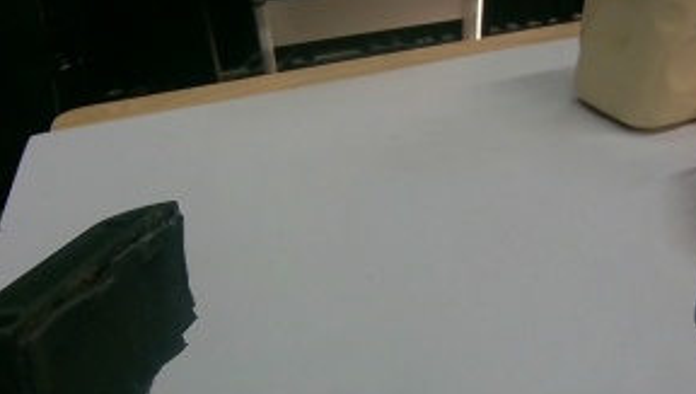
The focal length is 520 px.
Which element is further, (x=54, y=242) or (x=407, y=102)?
(x=407, y=102)

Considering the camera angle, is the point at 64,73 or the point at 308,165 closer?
the point at 308,165

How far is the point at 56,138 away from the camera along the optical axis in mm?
393

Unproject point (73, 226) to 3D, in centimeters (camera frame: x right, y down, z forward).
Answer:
(-14.9, 1.6, 29.8)

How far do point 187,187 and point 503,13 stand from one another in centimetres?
234.5

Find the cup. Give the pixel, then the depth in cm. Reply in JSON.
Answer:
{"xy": [673, 25], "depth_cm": 29.5}

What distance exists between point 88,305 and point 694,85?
1.215 ft

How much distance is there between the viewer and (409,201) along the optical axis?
0.961ft

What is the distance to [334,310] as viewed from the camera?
0.229 metres

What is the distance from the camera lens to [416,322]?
21.9cm

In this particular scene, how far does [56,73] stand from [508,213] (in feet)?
4.278

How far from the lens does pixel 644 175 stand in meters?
0.298

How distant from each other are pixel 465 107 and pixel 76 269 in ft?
1.154

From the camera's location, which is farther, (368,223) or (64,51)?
(64,51)

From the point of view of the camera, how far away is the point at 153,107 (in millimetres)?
475

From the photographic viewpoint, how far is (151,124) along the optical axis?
401 mm

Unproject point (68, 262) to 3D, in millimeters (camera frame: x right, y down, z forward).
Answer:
(-37, 9, 72)

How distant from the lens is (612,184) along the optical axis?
0.961ft
